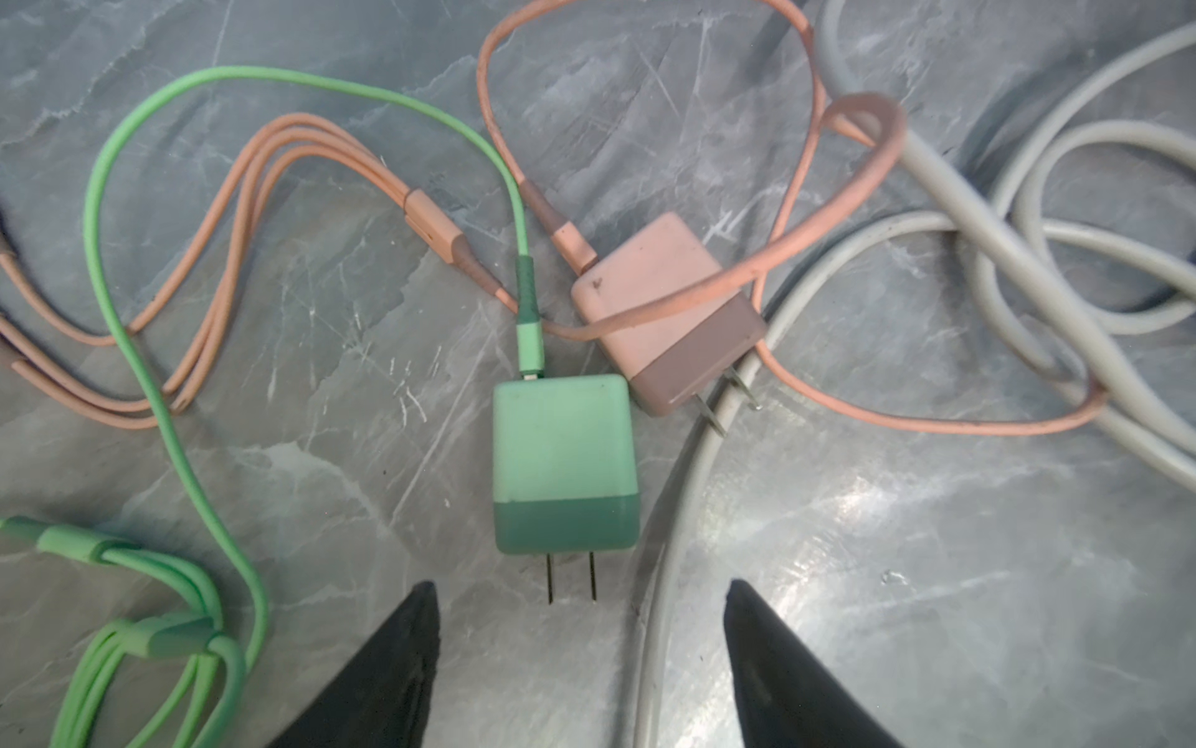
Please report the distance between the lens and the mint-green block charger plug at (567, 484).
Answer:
11.7 cm
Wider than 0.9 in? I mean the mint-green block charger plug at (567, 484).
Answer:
yes
